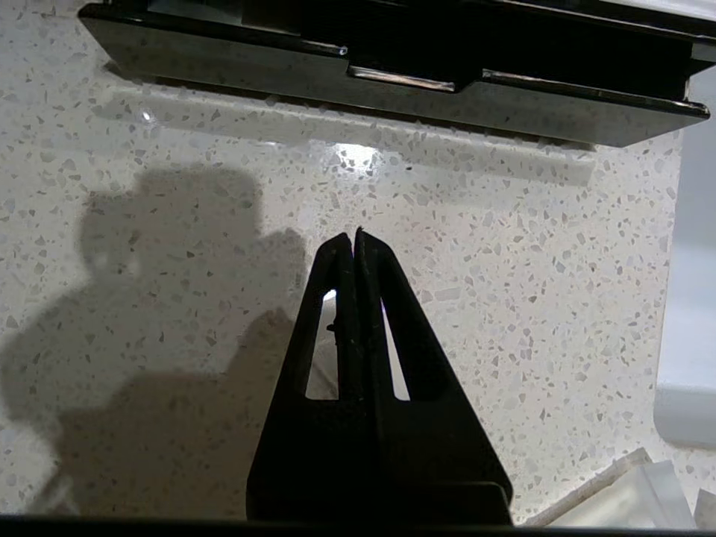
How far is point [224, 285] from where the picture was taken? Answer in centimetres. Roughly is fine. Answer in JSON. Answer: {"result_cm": 20}
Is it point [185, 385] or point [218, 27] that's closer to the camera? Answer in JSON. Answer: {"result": "point [218, 27]"}
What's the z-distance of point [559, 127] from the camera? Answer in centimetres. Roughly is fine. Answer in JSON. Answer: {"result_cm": 21}
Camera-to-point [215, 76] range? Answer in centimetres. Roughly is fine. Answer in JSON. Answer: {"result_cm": 18}
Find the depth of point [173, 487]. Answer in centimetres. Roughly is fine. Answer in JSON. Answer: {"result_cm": 19}
